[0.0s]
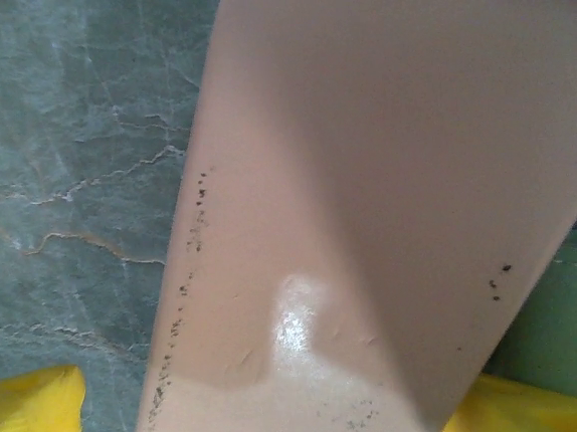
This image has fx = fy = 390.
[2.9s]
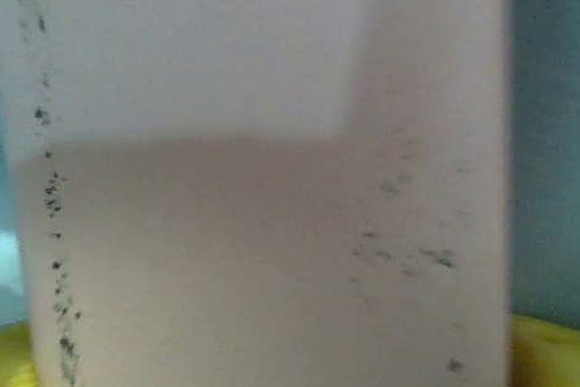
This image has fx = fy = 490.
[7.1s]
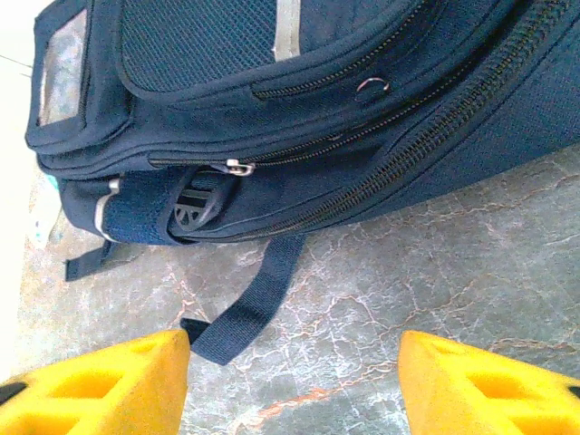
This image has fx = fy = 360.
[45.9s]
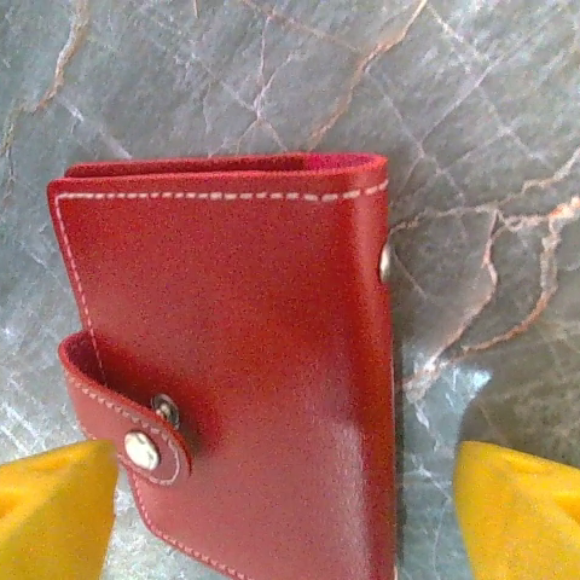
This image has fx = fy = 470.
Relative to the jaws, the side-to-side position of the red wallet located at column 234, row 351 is 0.4 in left.
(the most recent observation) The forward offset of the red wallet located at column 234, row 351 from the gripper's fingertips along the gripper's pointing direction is 0.3 in.
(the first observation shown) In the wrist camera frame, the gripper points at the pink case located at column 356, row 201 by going up.
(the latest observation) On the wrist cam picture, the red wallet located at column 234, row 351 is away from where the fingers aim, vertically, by 0.9 in up.
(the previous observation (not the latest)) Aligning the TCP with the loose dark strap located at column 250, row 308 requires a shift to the left.
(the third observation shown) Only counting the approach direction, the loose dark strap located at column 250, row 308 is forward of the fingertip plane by 3.9 in.
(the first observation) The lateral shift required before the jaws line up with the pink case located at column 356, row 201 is 0.7 in right.
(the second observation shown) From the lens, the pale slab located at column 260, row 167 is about 2.6 in away.
